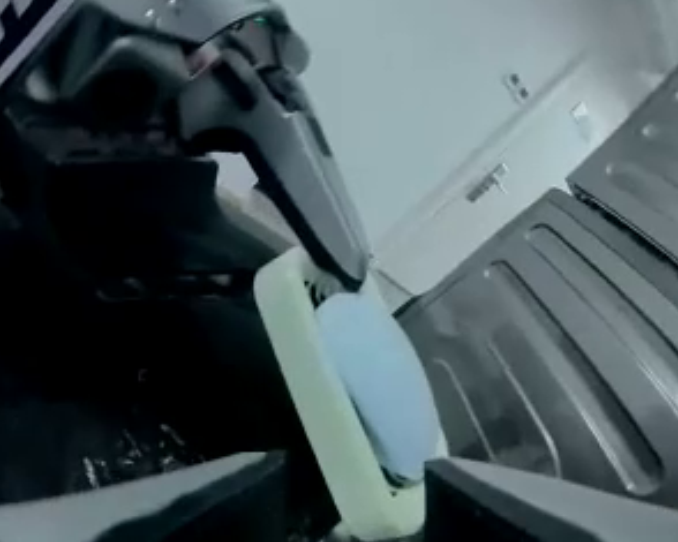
**Question:** Could you estimate how far the spot at pixel (473, 335) is from the camera?
**Answer:** 1.9 ft

**Question:** From the camera's point of view, is the spot at pixel (501, 121) or the spot at pixel (407, 497) farther away?
**Answer:** The spot at pixel (501, 121)

**Question:** Give the depth of the dish at pixel (310, 377) relative to the camera.
**Answer:** 0.4 ft

**Question:** Which has more distance from the camera: the spot at pixel (554, 169) or the spot at pixel (453, 441)?
**Answer:** The spot at pixel (554, 169)

